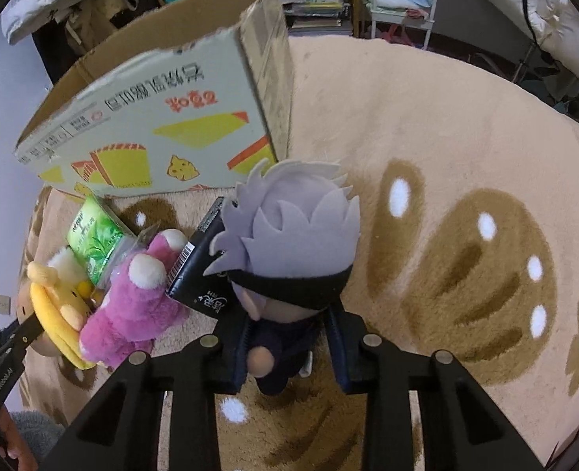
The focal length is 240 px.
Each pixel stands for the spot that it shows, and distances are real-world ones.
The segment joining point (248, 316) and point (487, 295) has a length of one hundred fifty-six millimetres.
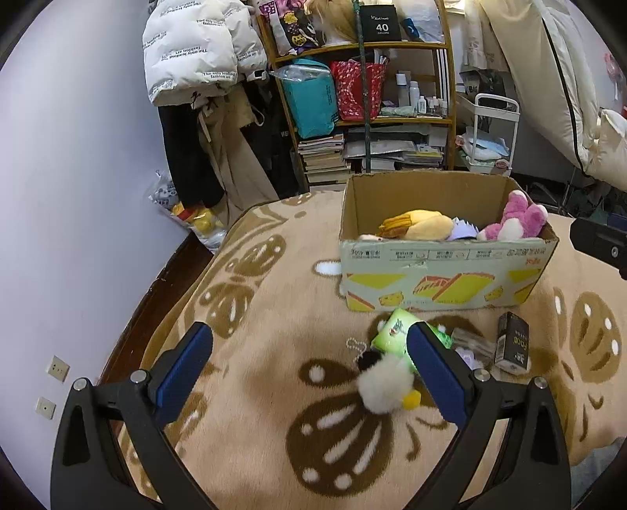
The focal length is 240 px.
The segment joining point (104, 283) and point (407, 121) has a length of one thousand three hundred ninety-five millimetres.
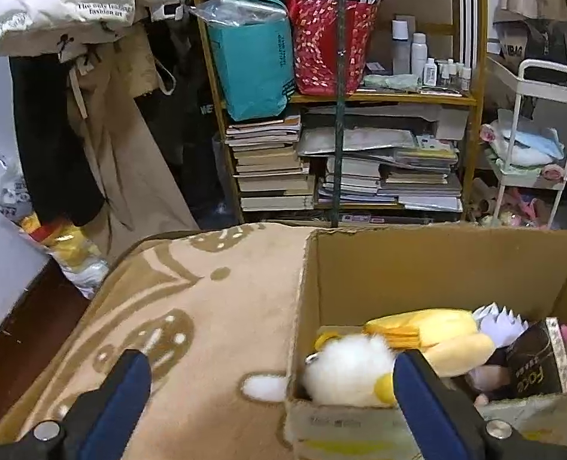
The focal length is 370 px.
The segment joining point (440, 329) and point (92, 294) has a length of one thousand ninety millimetres.
